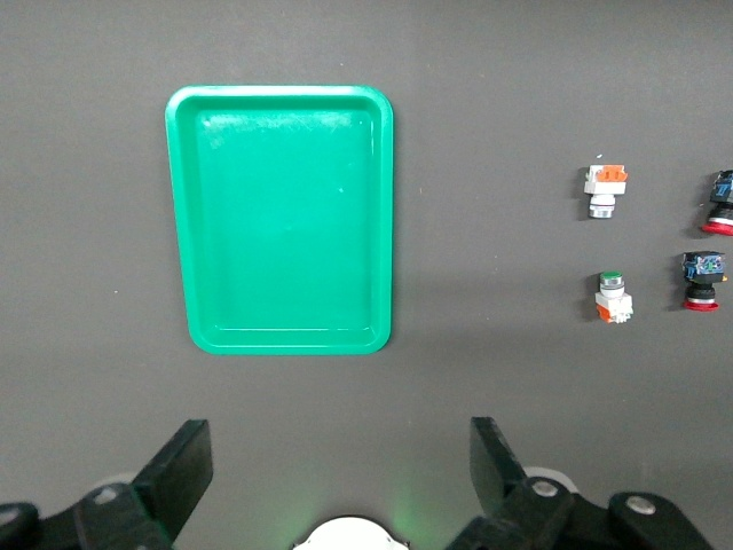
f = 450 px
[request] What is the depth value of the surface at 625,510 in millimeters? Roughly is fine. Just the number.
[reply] 95
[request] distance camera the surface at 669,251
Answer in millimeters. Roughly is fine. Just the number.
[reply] 584
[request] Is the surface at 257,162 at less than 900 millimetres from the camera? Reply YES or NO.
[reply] YES
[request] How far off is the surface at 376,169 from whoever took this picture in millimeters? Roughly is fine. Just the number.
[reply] 536
